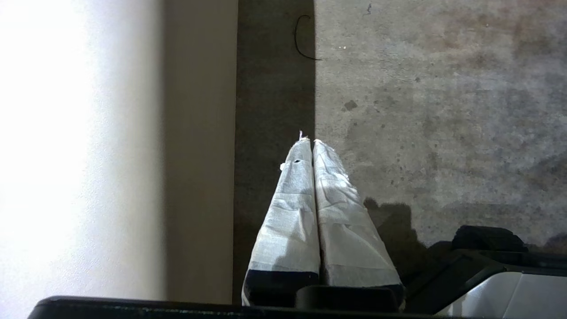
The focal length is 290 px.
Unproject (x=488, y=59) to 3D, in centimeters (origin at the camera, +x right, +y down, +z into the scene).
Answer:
(40.5, -21.1, 56.0)

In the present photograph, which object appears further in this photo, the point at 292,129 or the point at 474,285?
the point at 292,129

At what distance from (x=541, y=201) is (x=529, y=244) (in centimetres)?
9.0

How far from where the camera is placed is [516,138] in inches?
22.10

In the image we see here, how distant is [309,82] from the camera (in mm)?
580

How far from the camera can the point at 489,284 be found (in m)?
0.320

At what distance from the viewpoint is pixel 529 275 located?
0.316 meters

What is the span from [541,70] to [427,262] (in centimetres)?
43.8

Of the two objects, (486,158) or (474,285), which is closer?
(474,285)

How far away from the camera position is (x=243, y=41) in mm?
584

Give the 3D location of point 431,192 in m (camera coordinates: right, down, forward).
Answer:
(0.296, 0.054, 0.573)

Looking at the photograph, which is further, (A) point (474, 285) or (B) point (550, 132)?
(B) point (550, 132)

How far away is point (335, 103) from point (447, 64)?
23.3cm

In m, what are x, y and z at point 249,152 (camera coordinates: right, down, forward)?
(-0.070, -0.028, 0.590)

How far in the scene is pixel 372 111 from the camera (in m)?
0.575

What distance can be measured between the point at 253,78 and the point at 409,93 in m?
0.317

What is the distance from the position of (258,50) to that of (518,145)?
0.552 metres

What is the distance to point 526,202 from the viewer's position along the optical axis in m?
0.564

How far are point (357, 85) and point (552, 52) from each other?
1.243 ft

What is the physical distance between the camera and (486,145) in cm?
56.5

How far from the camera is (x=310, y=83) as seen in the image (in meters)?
0.580
